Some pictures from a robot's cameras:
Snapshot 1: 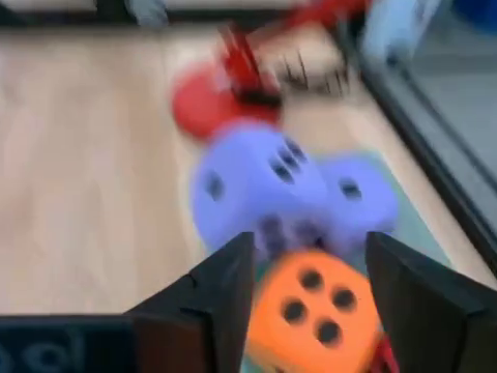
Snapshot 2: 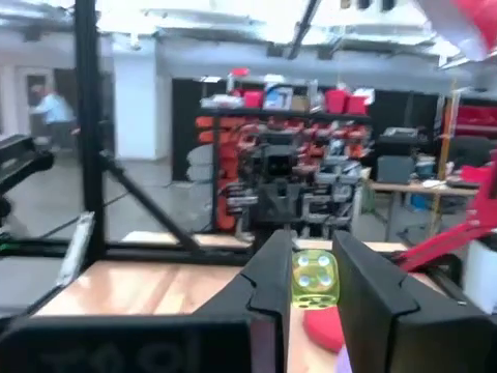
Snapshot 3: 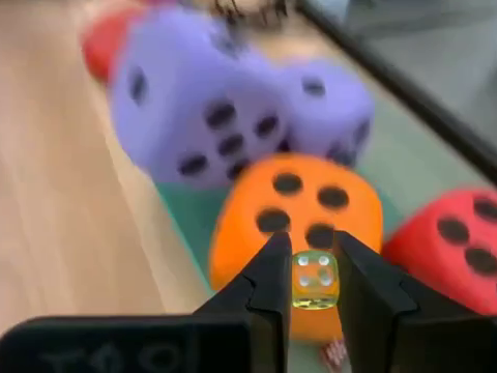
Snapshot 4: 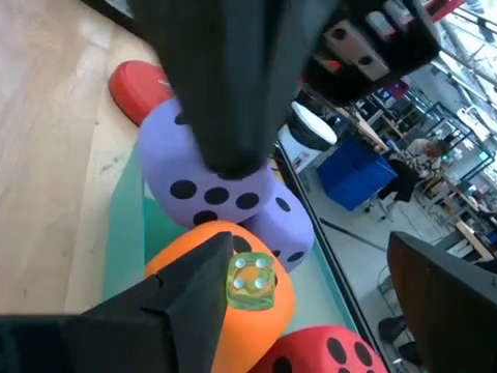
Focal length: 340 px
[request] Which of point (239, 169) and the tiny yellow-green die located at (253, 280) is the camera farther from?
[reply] the tiny yellow-green die located at (253, 280)
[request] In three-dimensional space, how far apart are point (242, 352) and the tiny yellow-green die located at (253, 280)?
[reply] approximately 9.0 centimeters
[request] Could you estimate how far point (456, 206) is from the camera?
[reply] approximately 396.4 centimeters
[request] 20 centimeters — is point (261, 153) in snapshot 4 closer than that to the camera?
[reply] yes
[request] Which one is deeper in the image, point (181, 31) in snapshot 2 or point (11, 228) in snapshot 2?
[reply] point (181, 31) in snapshot 2
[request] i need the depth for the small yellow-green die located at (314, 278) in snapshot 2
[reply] approximately 9.1 centimeters
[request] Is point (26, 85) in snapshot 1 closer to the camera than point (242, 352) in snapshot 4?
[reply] no
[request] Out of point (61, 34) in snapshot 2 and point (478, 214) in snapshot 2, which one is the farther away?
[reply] point (61, 34) in snapshot 2
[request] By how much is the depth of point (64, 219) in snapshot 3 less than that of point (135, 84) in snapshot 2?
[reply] 439.4 centimeters
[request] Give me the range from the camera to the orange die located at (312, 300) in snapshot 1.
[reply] approximately 21.1 centimeters
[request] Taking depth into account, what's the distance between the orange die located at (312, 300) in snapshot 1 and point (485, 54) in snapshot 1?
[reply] approximately 259.4 centimeters
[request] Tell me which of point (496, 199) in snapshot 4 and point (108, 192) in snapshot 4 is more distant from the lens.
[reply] point (496, 199) in snapshot 4
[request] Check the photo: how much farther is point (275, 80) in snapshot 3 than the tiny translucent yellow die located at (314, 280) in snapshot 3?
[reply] approximately 8.9 centimeters
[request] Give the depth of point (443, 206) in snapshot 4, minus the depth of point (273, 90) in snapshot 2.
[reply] 177.4 centimeters
